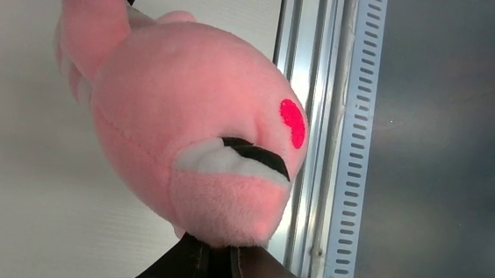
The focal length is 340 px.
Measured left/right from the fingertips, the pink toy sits 0.6 centimetres to the left.
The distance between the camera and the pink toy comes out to 10.6 centimetres.
